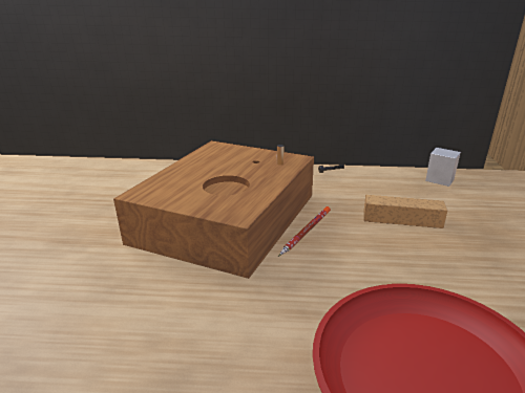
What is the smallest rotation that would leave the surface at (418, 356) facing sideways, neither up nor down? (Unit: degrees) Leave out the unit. 90
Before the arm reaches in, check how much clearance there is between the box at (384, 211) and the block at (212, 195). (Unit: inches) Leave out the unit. 3
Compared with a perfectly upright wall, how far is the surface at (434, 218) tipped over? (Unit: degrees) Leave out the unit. 0
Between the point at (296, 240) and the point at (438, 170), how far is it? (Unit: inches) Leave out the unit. 10
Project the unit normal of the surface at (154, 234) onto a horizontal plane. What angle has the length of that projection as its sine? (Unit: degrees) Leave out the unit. 90
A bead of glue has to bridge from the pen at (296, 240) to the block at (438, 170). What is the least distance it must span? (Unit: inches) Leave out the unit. 7
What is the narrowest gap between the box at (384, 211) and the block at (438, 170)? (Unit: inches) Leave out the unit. 4
